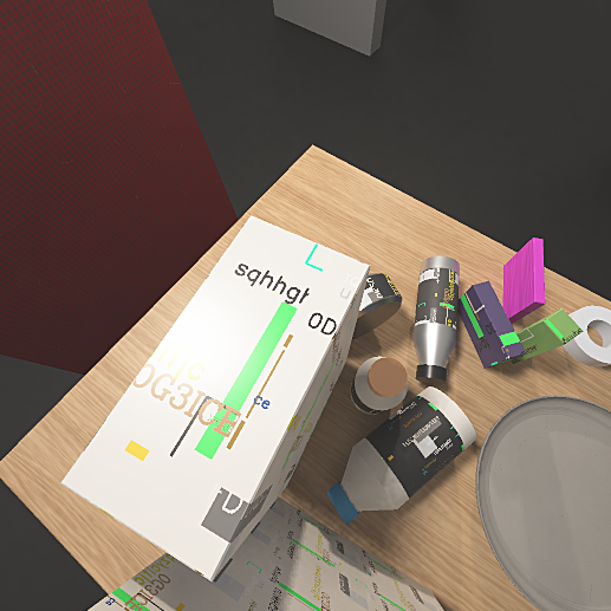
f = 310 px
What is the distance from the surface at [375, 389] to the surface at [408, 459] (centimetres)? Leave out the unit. 7.0
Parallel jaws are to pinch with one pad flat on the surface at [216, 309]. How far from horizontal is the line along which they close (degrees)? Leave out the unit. 90
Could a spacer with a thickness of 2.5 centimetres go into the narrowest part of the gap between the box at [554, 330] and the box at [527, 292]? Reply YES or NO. NO.
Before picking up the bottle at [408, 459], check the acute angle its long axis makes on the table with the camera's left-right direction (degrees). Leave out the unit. 34
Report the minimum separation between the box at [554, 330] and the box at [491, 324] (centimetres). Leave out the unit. 0.8
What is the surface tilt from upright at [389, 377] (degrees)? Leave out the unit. 90
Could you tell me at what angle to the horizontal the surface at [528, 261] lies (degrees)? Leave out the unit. 88
